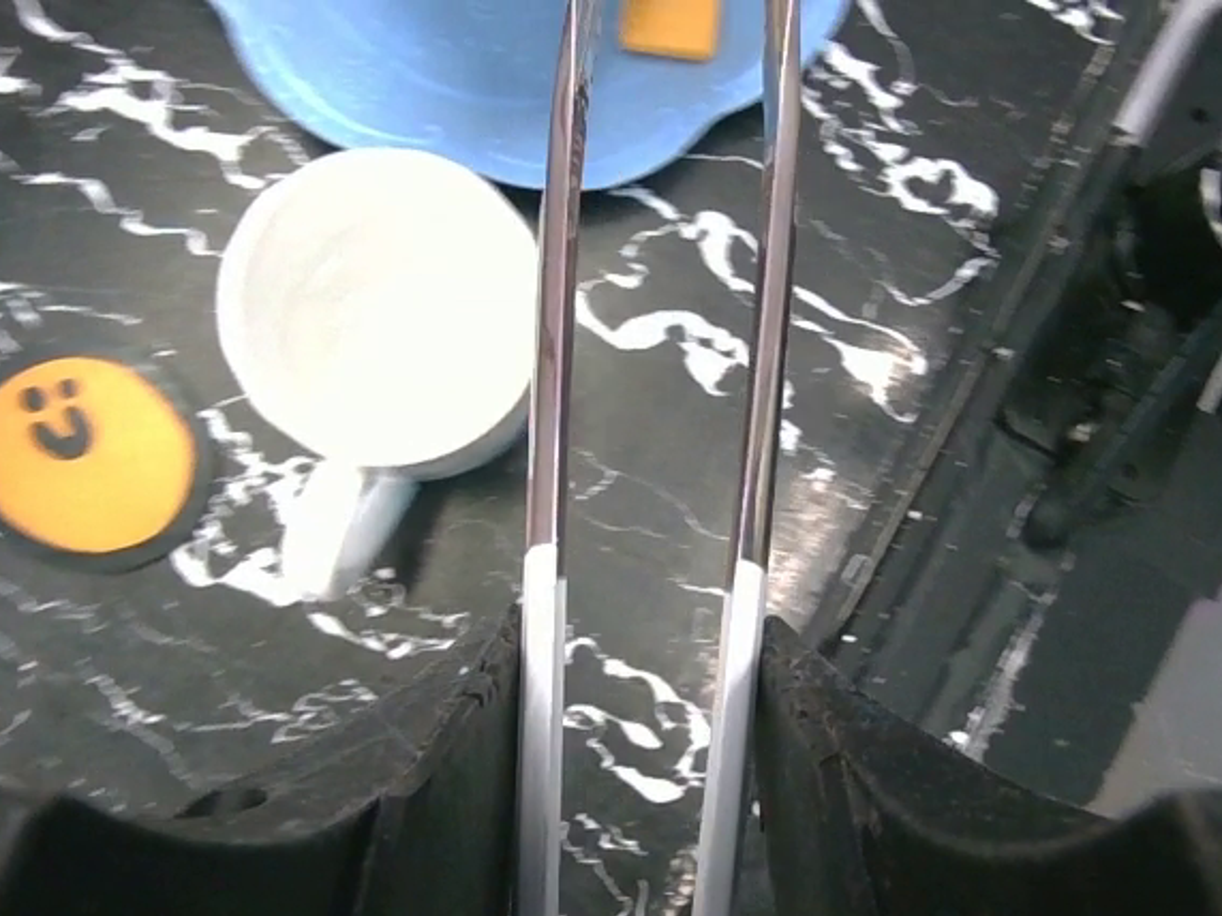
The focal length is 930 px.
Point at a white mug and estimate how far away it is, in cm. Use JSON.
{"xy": [382, 311], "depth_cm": 28.9}
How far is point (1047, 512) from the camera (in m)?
0.358
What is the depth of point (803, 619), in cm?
35.0
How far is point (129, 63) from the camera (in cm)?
33.4
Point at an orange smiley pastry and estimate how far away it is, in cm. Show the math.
Location: (86, 454)
Edges: (5, 381), (160, 535)
Size in pixels = √((160 − 5)² + (535 − 381)²) = 218 px
Actual size ≈ 7.7 cm
Depth = focal length × actual size / size in pixels = 930 × 7.7 / 218 = 32.8 cm
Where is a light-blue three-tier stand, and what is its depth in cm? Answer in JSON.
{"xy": [407, 73], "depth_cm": 33.8}
